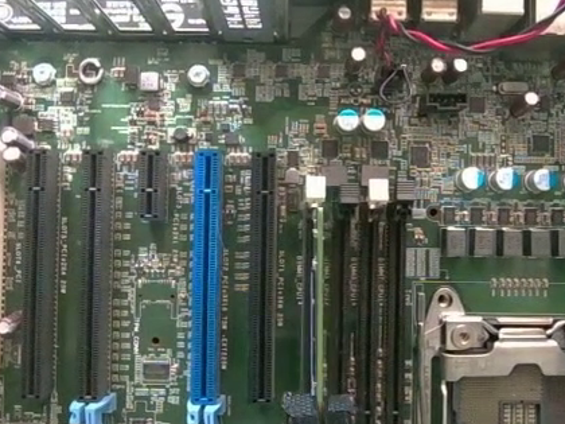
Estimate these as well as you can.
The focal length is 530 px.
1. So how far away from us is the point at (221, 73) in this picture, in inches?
It's roughly 7.9in from the lens.
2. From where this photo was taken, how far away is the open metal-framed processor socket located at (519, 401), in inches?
Roughly 7.5in from the viewpoint.
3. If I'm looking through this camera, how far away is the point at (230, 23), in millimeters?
I'd say 183mm.
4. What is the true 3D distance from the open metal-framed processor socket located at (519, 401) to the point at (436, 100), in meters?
Roughly 0.114m in a straight line.
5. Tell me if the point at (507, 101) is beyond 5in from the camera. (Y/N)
Y
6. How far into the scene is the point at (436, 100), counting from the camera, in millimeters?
191mm from the camera.
